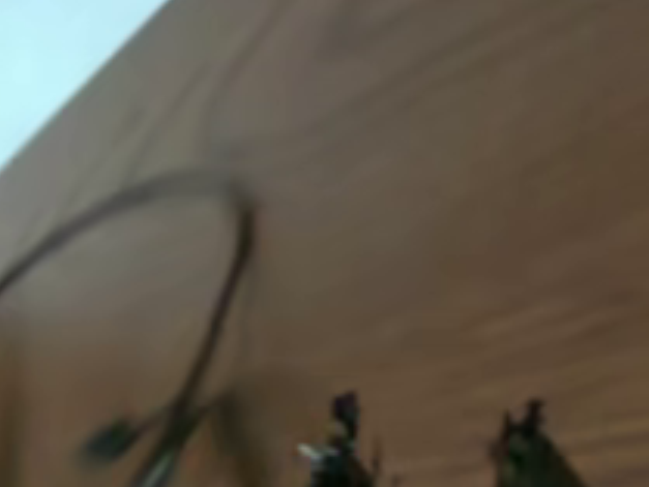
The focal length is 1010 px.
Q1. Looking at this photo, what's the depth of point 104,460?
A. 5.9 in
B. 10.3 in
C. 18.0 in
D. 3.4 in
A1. C

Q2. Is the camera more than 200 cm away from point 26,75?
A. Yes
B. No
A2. B

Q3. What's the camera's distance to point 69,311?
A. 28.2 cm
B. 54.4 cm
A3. B

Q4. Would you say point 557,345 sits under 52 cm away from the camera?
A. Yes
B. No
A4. A

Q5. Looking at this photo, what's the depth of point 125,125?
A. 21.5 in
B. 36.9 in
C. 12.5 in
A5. A

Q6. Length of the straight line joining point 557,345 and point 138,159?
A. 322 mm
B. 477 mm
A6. A

